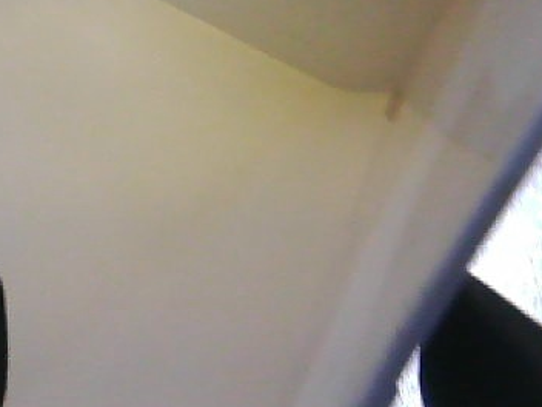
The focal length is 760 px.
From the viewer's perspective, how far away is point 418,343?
13.4cm

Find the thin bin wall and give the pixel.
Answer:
[444, 176]

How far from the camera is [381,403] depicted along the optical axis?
0.381ft

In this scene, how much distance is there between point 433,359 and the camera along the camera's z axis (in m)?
0.12

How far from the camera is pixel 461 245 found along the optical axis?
11.9 centimetres

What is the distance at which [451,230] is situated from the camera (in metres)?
0.14

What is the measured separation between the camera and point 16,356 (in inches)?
10.72

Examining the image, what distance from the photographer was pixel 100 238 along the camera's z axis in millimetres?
314
